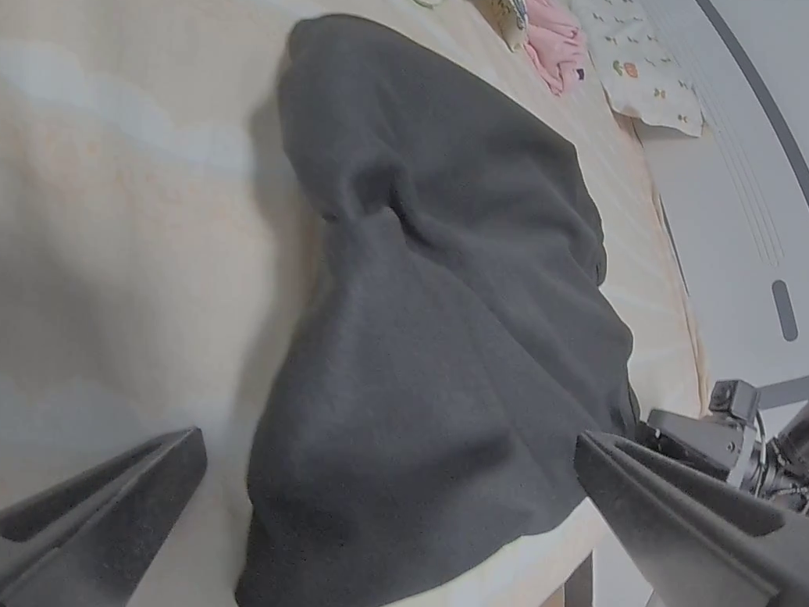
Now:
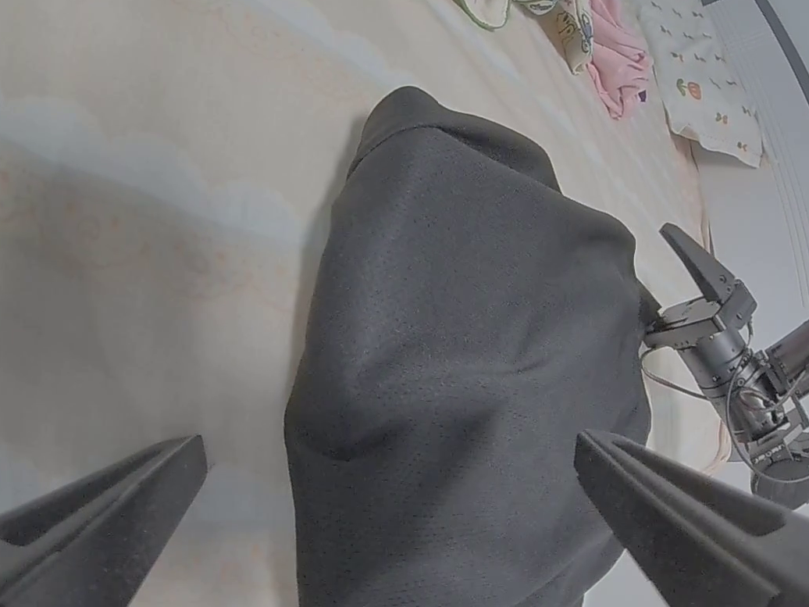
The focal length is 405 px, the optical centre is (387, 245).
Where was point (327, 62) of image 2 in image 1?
[280, 26]
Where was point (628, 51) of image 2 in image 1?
[561, 28]
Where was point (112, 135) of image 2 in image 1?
[86, 75]
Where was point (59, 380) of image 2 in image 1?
[35, 300]
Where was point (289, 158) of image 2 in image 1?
[252, 103]
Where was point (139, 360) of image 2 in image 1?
[117, 281]
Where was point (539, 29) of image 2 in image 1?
[476, 10]
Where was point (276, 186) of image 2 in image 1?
[241, 127]
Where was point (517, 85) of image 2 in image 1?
[458, 57]
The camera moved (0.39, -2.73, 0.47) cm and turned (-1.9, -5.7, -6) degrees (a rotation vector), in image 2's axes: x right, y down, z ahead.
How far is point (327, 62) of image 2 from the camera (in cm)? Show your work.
Same point in image 1: (280, 26)
Lens distortion: too large to triangulate
Depth ≈ 14.1 cm
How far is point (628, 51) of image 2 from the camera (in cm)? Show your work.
Same point in image 1: (561, 28)
Lens distortion: too large to triangulate
Depth ≈ 39.5 cm
